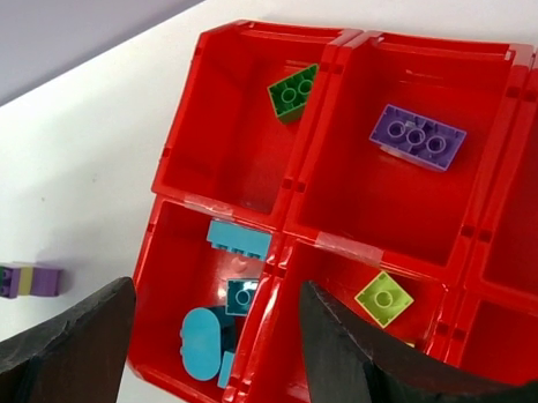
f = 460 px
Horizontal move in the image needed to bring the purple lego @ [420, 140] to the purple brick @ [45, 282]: left.
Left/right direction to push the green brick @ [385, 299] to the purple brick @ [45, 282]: left.
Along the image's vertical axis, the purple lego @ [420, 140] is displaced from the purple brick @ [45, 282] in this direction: up.
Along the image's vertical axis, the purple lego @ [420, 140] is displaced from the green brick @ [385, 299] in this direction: up.
